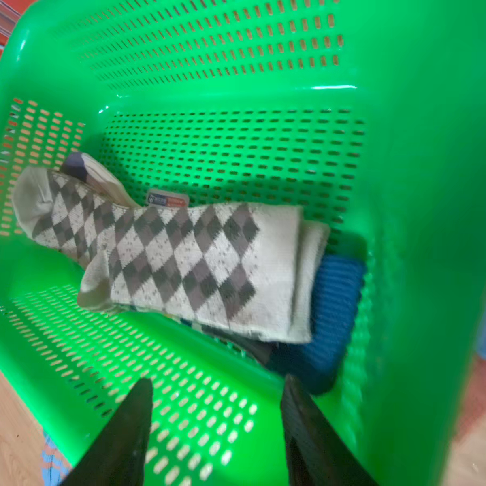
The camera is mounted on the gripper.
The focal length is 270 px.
Does a push to the left in the image carry the argyle sock at pixel <173, 256> away from or toward the blue cuff at pixel <337, 302>?
Answer:
away from
To drag a cursor across this photo from the argyle sock at pixel <173, 256> to the blue cuff at pixel <337, 302>, which way would you move the mouse, left or right?
Answer:
right
